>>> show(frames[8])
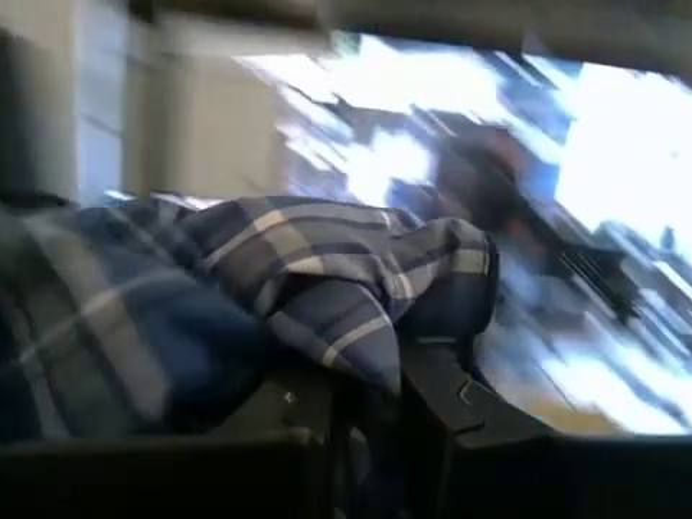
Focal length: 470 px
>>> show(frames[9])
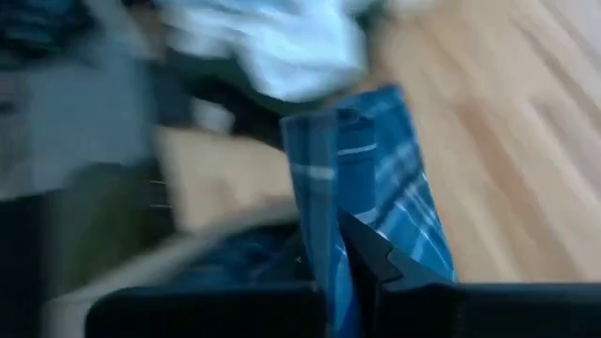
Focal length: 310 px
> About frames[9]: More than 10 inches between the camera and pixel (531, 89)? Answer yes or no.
yes
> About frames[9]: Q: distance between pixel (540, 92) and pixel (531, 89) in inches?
I get 0.4 inches.
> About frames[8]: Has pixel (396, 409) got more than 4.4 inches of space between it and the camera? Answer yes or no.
no
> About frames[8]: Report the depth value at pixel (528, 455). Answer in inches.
Somewhere near 1.7 inches.
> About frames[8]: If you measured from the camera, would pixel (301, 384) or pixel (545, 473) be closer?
Pixel (545, 473) is in front.
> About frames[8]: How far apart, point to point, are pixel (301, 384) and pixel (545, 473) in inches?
It's about 1.6 inches.
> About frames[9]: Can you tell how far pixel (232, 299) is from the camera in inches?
I'd estimate 1.4 inches.
